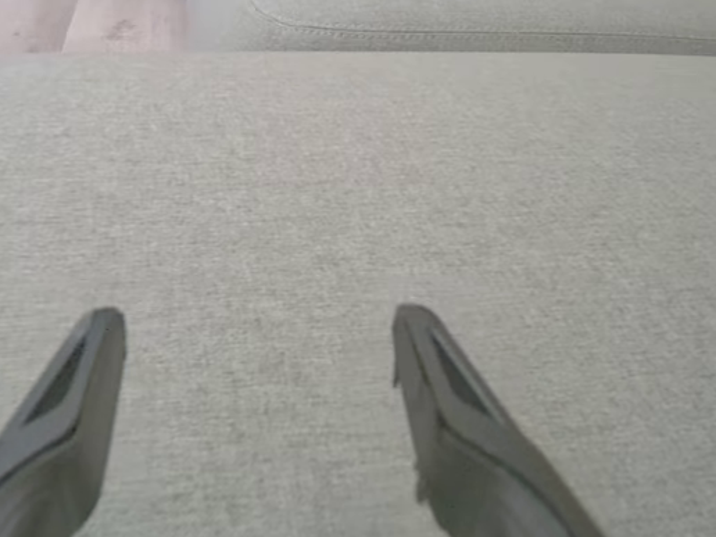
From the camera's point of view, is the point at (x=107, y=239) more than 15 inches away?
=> No.
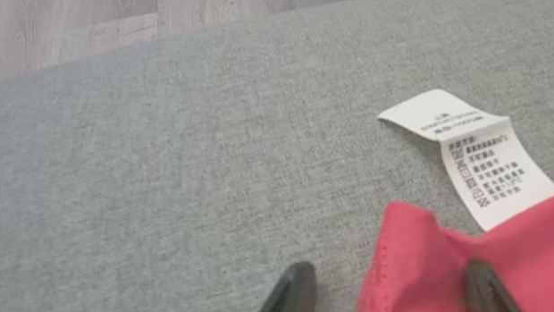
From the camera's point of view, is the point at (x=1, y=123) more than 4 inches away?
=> Yes.
